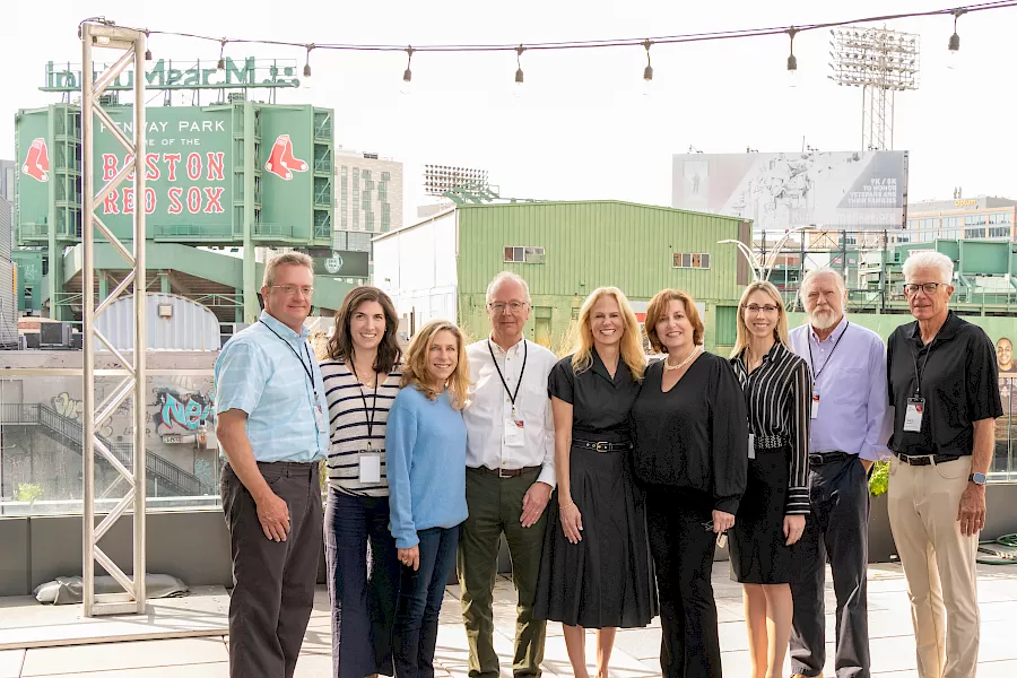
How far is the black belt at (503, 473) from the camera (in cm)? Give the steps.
Edge pixels: (466, 472), (539, 472)
Real span ≈ 25.9 cm
Apparent span = 539 − 466 = 73 px
Focal length ≈ 930 px
Distance = focal length × real span ÷ apparent span = 930 × 25.9 ÷ 73 = 330.0 cm
